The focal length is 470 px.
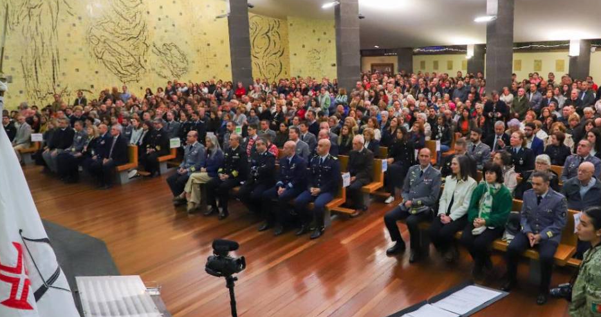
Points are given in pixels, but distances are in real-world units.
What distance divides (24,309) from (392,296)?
3212mm

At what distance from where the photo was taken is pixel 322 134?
24.4 feet

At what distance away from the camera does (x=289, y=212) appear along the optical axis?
6.13 m

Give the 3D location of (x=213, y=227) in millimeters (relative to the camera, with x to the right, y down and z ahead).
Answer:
(-1125, 908, 6423)

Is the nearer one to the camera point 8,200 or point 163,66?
point 8,200

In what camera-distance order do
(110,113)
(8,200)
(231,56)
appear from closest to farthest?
(8,200)
(110,113)
(231,56)

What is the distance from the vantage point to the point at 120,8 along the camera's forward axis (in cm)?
1561

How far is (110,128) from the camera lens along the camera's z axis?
9.84 m

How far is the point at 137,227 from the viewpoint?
6.56 m

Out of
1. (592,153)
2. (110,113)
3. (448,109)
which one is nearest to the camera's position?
(592,153)

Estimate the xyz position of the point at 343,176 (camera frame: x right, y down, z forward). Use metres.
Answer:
(0.59, 0.23, 6.16)

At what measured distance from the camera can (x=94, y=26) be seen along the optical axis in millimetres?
15045

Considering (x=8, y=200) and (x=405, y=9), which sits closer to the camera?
(x=8, y=200)

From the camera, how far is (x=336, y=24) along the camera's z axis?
44.9ft

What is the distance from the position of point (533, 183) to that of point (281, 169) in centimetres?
335

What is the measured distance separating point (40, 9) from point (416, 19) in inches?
478

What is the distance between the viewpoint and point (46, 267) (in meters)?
1.72

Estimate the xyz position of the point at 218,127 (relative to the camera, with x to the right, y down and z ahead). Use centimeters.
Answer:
(-176, -69, 1051)

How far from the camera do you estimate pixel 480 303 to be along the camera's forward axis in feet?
7.48

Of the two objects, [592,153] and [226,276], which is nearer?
[226,276]

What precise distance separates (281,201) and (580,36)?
1414cm

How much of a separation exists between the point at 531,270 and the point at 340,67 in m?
10.5

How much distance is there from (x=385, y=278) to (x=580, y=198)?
7.05 ft
